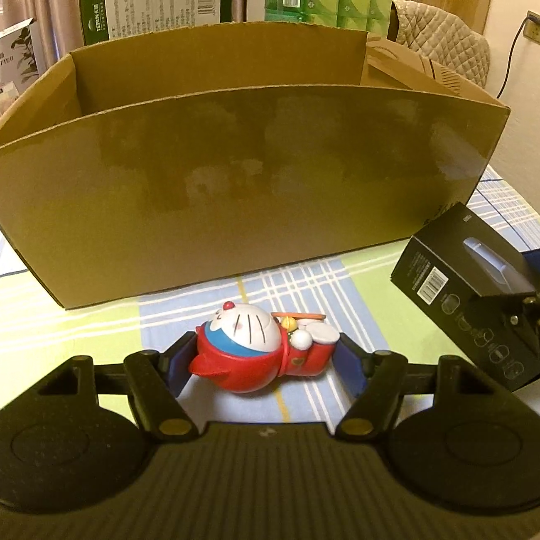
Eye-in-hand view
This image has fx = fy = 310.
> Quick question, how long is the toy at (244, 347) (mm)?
60 millimeters
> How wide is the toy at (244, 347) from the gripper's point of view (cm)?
3.5 centimeters
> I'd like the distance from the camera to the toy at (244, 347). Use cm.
12.6 centimeters
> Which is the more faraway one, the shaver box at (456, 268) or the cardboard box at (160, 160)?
the shaver box
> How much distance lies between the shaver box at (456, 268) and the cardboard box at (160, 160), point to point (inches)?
6.7 inches
